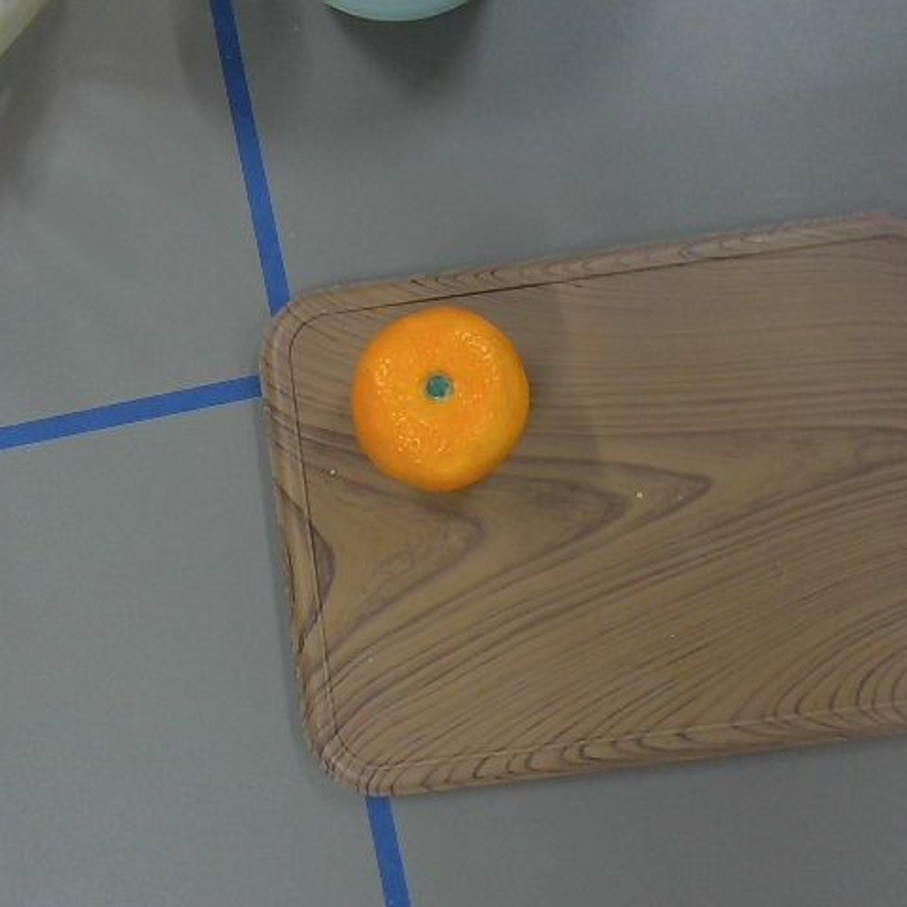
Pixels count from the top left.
From this photo, how wide is the orange? 68 mm
How far is the tray from where the picture was taken? 370 mm
Between the tray at 701,565 and the orange at 437,382, how far is it? 142 mm
